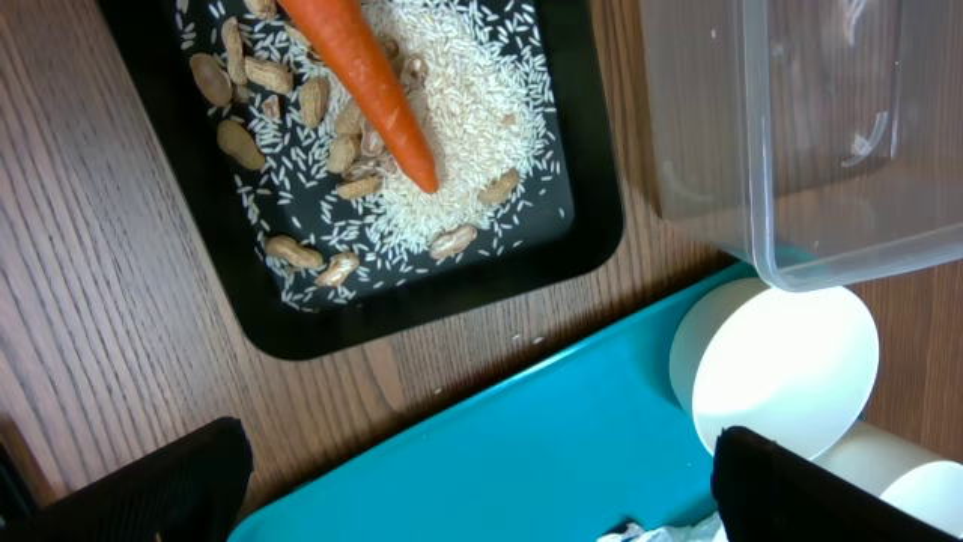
How far must I push the gripper forward so the fingertips line up with the black tray @ <295, 336>?

~132 mm

What vertical offset, in the gripper frame, lies between the teal tray @ <566, 453> and the gripper's approach axis?

Down 172 mm

Would a 90 mm advance of the TCP along its approach vector fall short of the carrot @ <355, 73>? (yes/no)

Yes

Lateral shift needed to align the end effector with the teal tray @ <566, 453>?

Right 54 mm

What's the along-axis gap between the gripper tips and the teal tray @ <566, 453>?

~160 mm

is it lined up with the carrot @ <355, 73> within 40 mm or not
(yes/no)

No

Identify whether the black tray @ <295, 336> is left or right of the gripper in the image.

Left

